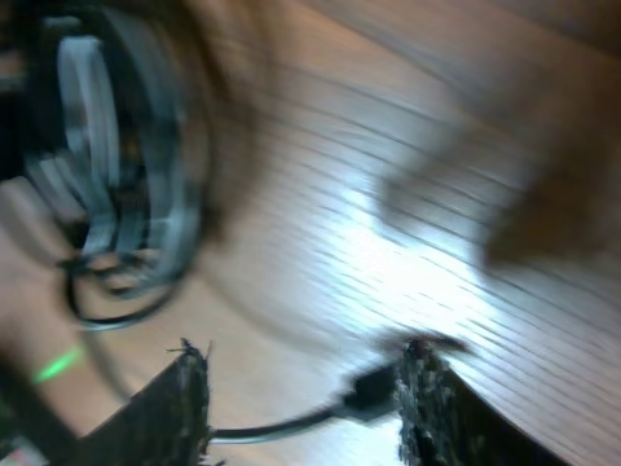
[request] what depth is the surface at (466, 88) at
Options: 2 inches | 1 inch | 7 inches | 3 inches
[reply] 3 inches
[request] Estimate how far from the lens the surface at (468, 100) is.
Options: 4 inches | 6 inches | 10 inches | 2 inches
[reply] 4 inches
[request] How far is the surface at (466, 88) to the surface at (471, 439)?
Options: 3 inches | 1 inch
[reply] 3 inches
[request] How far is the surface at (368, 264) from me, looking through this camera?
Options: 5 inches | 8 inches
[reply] 5 inches
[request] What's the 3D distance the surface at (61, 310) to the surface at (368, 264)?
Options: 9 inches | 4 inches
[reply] 9 inches
